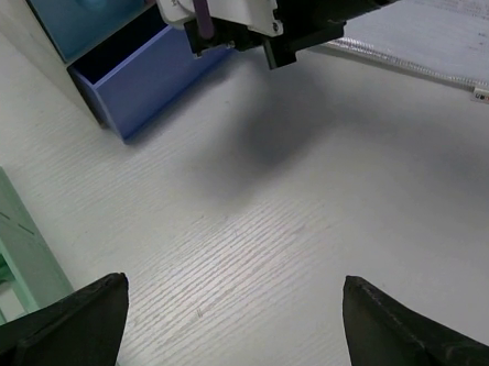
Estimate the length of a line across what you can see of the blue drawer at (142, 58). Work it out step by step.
Physical span ~ 7.0 cm
Edge pixels: (119, 32), (175, 96)
Span in pixels = sqrt((175 - 119)**2 + (96 - 32)**2) = 85 px
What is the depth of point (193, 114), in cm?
38.3
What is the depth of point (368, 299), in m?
0.117
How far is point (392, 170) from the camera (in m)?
0.367
